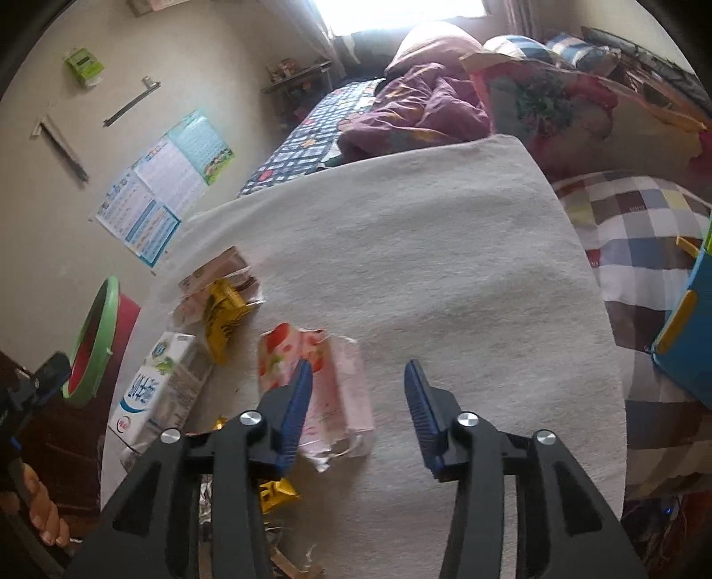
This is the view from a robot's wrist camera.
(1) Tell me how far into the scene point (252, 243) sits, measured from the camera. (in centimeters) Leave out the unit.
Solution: 29.3
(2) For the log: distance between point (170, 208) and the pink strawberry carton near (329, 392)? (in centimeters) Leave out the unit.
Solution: 195.8
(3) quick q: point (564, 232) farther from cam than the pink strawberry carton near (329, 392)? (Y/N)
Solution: Y
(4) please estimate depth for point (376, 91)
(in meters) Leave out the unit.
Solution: 1.170
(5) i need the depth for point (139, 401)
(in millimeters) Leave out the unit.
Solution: 156
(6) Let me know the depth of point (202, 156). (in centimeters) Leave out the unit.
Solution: 163.6
